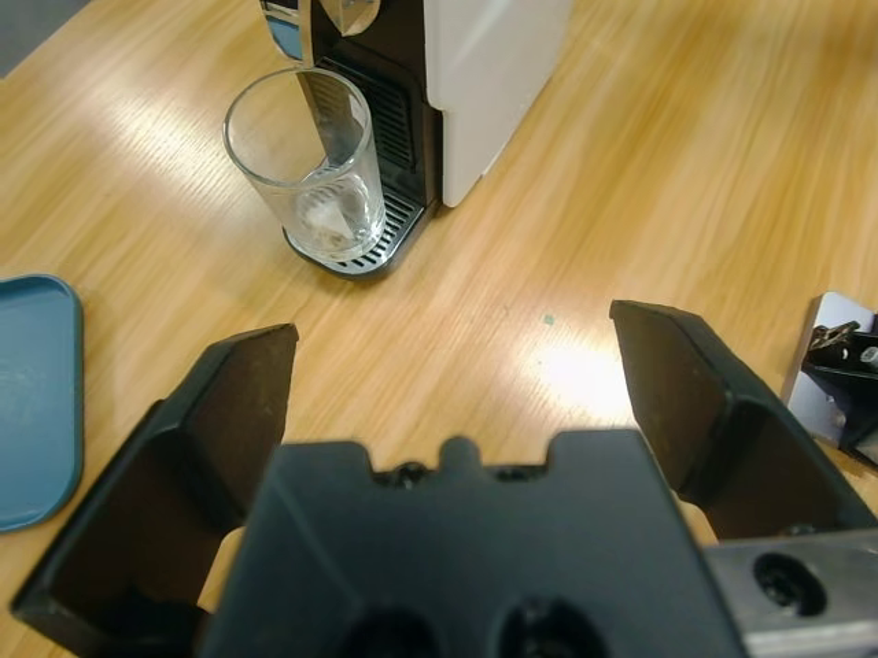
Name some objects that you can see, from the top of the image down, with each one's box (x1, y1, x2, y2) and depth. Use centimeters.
1. coffee machine: [261, 0, 572, 278], 20.0 cm
2. clear glass cup: [224, 69, 385, 262], 25.9 cm
3. blue tray: [0, 276, 82, 532], 27.9 cm

